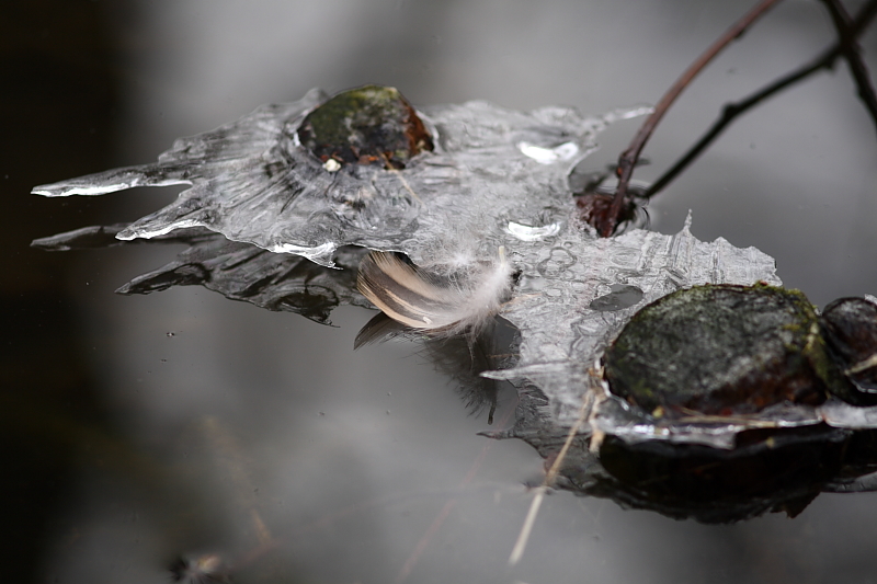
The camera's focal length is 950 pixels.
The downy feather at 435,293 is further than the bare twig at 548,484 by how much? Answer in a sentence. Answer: The camera's distance to the downy feather at 435,293 is greater than its distance to the bare twig at 548,484 by 5.1 cm.
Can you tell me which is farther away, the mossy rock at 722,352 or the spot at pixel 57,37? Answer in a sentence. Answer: Comparing the spot at pixel 57,37 and the mossy rock at 722,352, the more distant object is the spot at pixel 57,37.
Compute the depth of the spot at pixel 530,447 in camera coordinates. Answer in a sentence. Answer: The spot at pixel 530,447 lies at roughly 27.3 cm from the camera.
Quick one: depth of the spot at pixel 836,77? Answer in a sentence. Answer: The spot at pixel 836,77 has a depth from the camera of 41.7 cm.
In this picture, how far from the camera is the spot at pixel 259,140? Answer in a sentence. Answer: The spot at pixel 259,140 has a depth from the camera of 37.8 cm.
